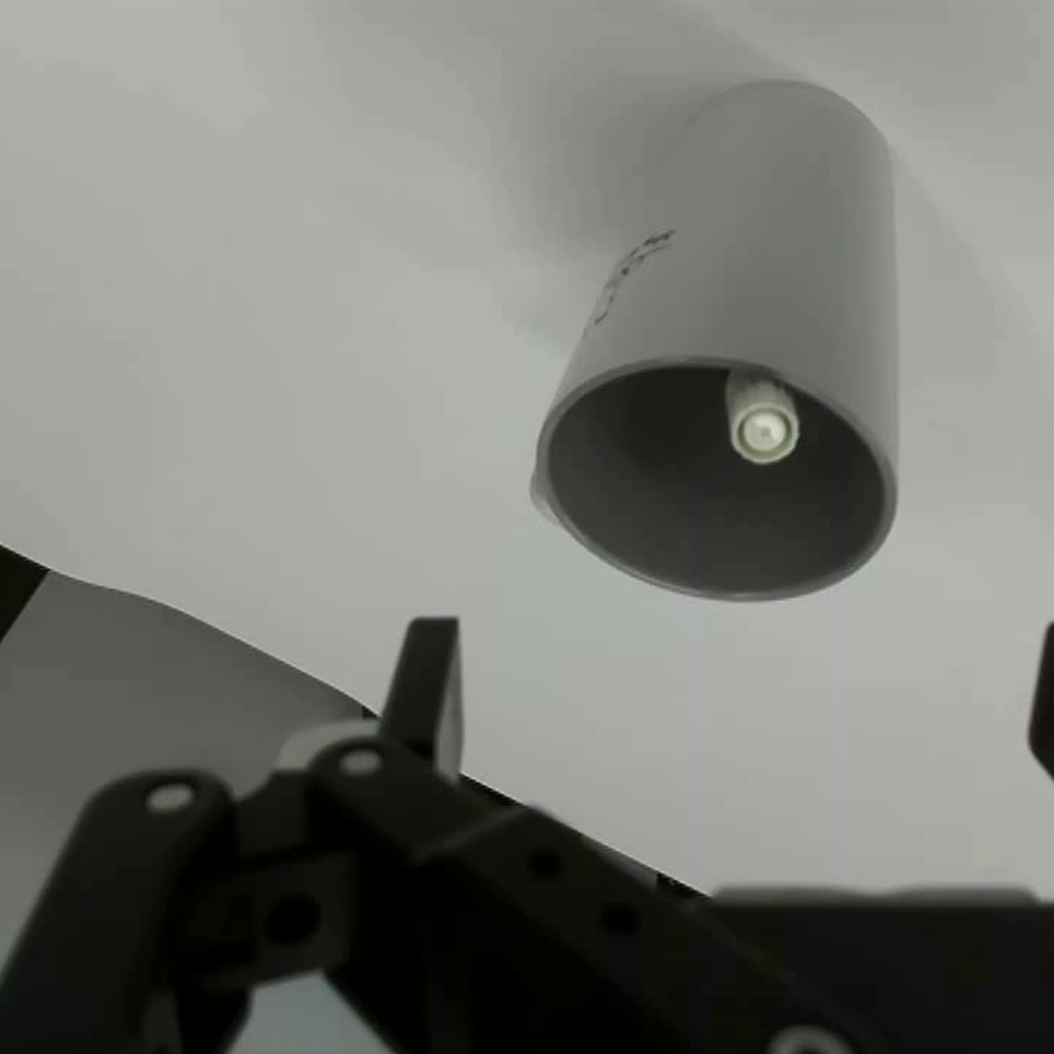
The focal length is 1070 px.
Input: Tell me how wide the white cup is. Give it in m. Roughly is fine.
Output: About 0.07m
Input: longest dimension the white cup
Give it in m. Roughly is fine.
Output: About 0.14m
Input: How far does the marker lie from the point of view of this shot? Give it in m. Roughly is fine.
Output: About 0.21m
